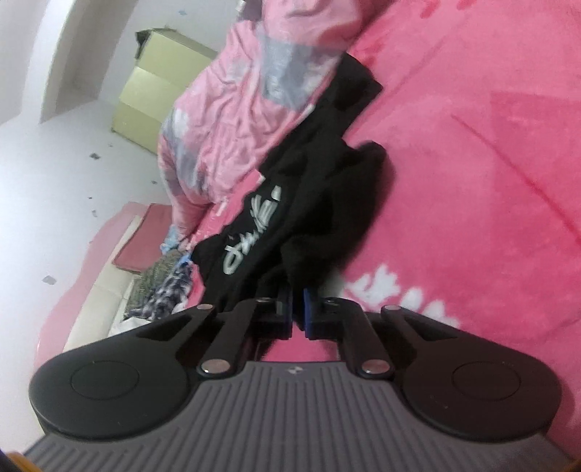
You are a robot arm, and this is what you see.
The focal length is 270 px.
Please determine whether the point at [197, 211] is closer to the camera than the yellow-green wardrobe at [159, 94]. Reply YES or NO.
YES
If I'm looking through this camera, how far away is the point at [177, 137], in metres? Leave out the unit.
0.933
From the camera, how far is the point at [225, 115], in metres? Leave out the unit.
0.778
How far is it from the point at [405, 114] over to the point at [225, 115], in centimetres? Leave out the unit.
71.8
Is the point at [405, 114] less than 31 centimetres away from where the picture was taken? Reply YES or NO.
YES
